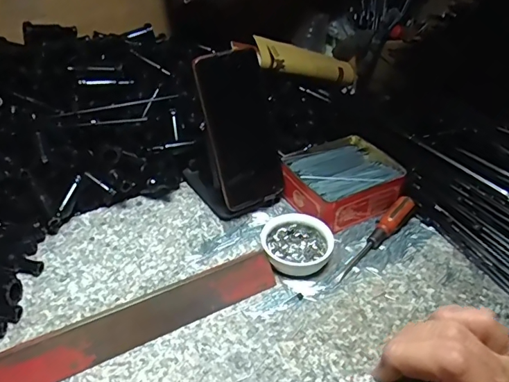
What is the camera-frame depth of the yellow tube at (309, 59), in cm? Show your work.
Edges: (257, 51), (356, 77)
Physical size across the view: about 15.9 cm
Size in the image = sqrt((356 - 257)^2 + (77 - 51)^2) = 102 px
Focal length: about 460 px
Distance from the camera = focal length * physical size / size in the image = 460 * 15.9 / 102 = 71.7 cm
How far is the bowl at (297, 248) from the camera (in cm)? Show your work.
Edges: (261, 244), (334, 244)
Physical size across the view: about 7.5 cm
Size in the image = 334 - 261 = 73 px
Distance from the camera = focal length * physical size / size in the image = 460 * 7.5 / 73 = 47.3 cm
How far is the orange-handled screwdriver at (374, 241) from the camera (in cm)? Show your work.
Edges: (413, 200), (337, 281)
Physical size across the view: about 11.7 cm
Size in the image = sqrt((413 - 337)^2 + (281 - 200)^2) = 111 px
Distance from the camera = focal length * physical size / size in the image = 460 * 11.7 / 111 = 48.5 cm
